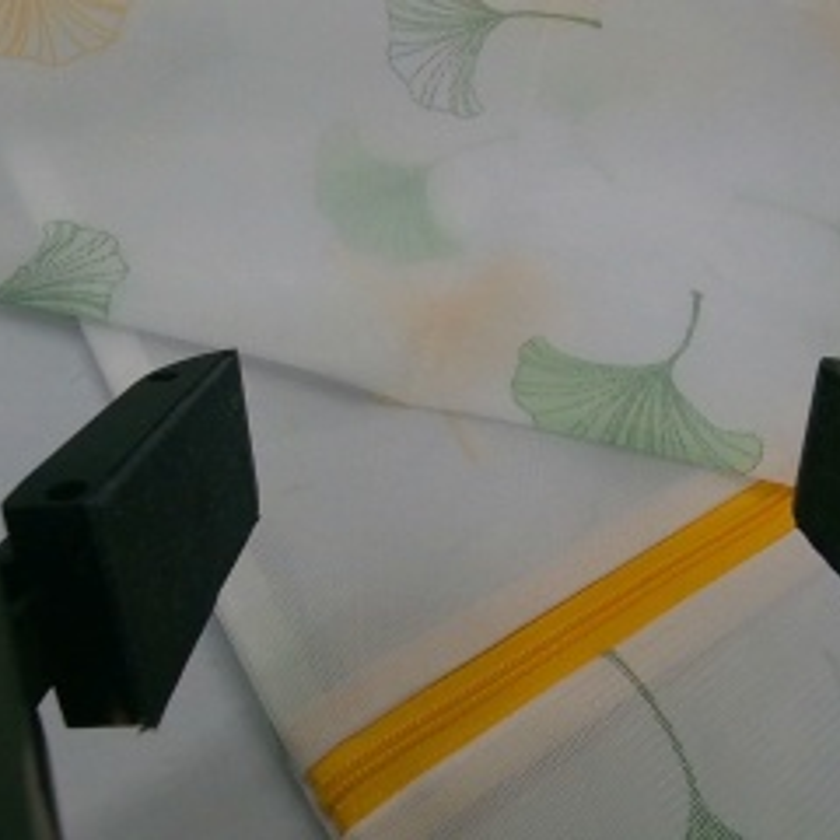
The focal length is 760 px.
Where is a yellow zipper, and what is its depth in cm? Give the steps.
Pixel: (463, 705)
Endpoints: (535, 620), (568, 669)
Span in the image = √((568 - 535)² + (669 - 620)²) = 59 px
True span ≈ 1.1 cm
Depth = focal length × true span / span in the image = 760 × 1.1 / 59 = 14.2 cm
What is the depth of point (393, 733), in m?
0.132
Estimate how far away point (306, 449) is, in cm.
16.3
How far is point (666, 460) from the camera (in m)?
0.166
